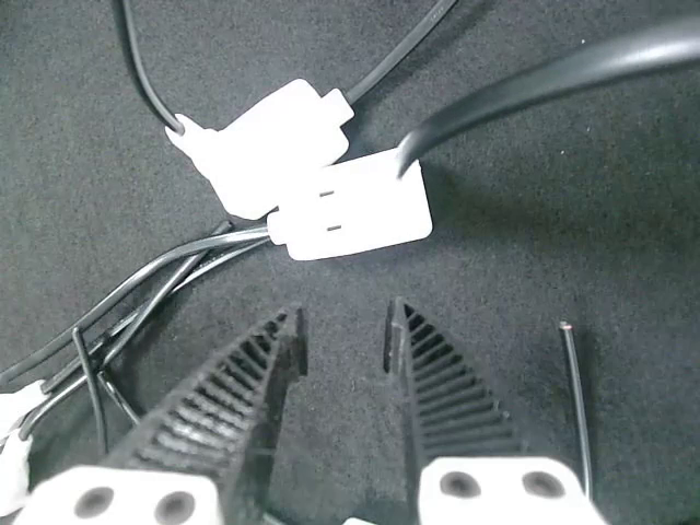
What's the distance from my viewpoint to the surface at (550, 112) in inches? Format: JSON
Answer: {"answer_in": 6.4}
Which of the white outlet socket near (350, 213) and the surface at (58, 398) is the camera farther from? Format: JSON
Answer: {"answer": "surface at (58, 398)"}
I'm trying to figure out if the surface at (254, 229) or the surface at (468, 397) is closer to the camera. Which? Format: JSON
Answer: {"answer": "surface at (468, 397)"}
